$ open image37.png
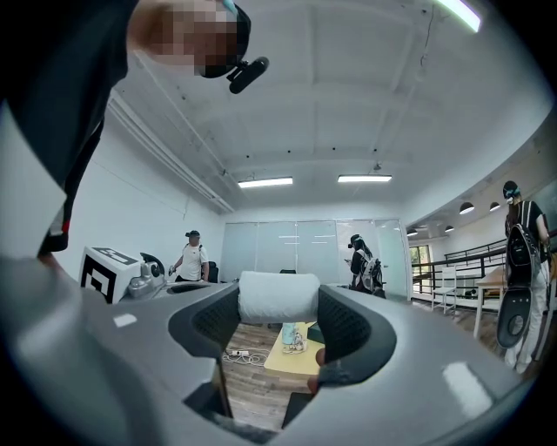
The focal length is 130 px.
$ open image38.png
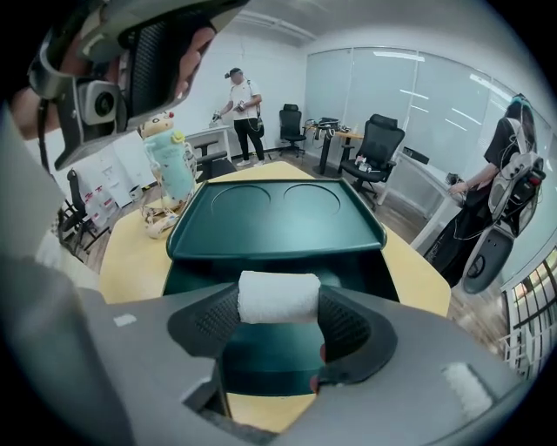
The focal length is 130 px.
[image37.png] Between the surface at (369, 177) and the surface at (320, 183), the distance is 5.2 feet.
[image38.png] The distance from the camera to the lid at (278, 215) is 0.5 feet.
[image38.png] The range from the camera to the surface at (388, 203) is 5.0 feet.
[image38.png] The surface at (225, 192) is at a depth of 0.6 feet.
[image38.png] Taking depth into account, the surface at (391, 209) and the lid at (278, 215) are 6.5 feet apart.
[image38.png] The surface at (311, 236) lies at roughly 0.4 feet from the camera.
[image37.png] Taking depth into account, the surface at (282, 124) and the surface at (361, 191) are 8.8 feet apart.
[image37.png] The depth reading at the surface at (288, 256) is 10.3 feet.
